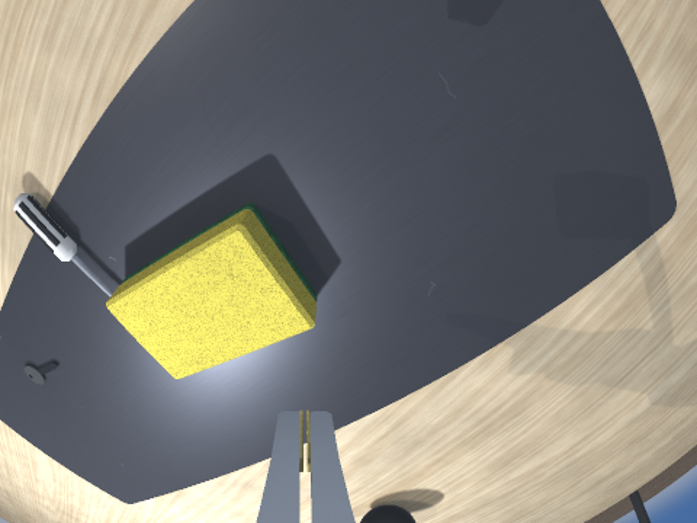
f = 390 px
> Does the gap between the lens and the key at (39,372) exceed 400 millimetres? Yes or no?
No
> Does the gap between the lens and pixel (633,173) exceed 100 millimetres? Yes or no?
Yes
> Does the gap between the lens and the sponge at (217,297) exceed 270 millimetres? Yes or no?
No
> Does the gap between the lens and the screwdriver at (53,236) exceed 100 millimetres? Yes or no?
Yes
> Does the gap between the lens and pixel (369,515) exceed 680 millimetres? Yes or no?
No
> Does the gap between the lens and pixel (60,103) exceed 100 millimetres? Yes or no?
Yes
